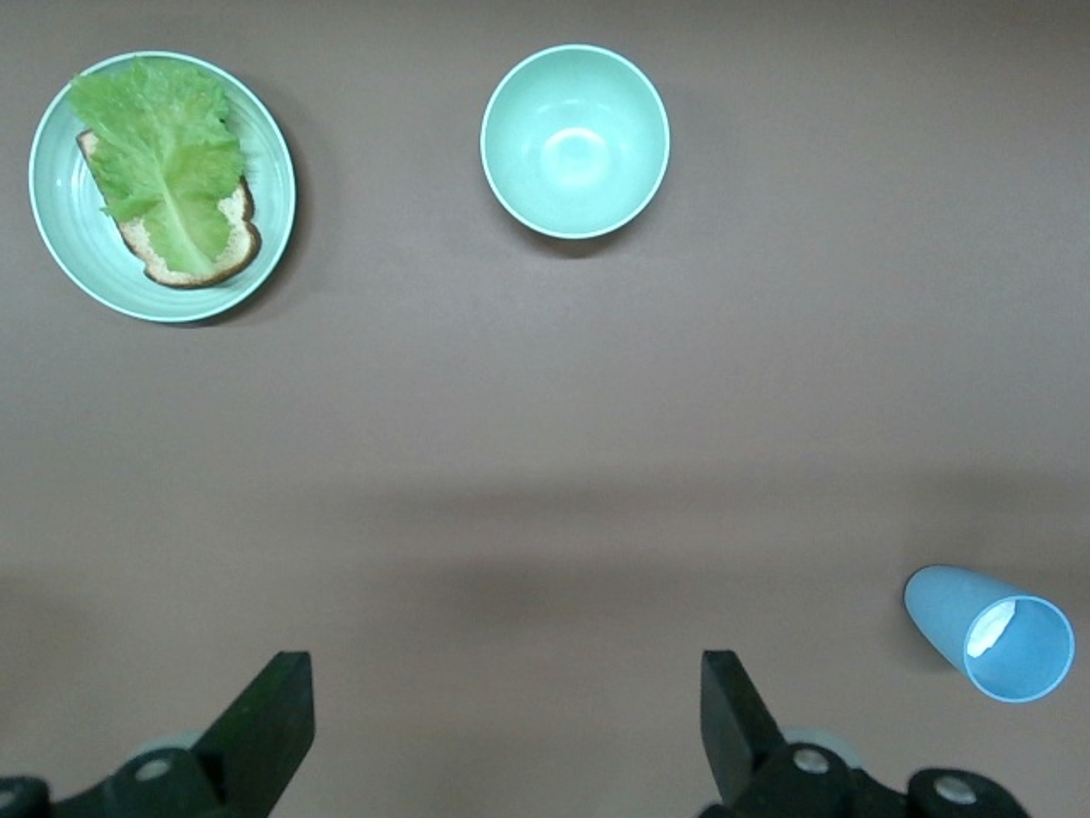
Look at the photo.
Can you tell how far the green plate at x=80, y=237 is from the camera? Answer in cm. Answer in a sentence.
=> The green plate at x=80, y=237 appears at a camera distance of 51.5cm.
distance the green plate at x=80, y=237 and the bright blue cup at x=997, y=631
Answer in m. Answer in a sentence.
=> A string stretched from the green plate at x=80, y=237 to the bright blue cup at x=997, y=631 would measure 0.793m.
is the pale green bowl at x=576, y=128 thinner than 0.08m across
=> No.
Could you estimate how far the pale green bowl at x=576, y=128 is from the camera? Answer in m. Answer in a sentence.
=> In camera coordinates, the pale green bowl at x=576, y=128 has a depth of 0.516m.
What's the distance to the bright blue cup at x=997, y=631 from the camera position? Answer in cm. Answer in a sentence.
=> Seen from the camera, the bright blue cup at x=997, y=631 lies at a depth of 52.5cm.
